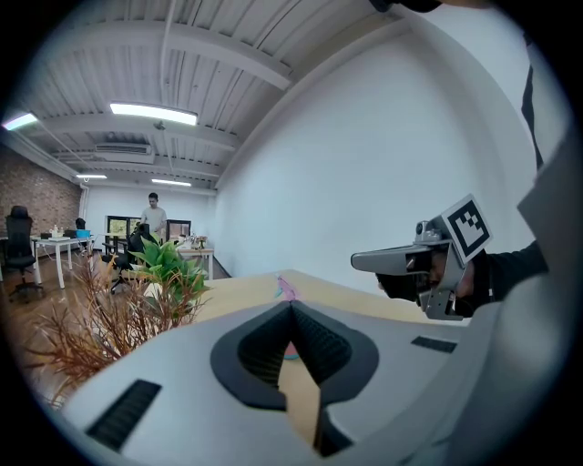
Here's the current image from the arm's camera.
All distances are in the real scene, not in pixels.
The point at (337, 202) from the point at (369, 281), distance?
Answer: ~51.3 centimetres.
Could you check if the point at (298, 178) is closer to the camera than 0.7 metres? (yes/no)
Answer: No.
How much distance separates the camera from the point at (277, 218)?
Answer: ~136.5 centimetres.
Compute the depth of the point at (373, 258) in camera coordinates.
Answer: ~16.0 centimetres.
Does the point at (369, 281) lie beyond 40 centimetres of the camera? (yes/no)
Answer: Yes.
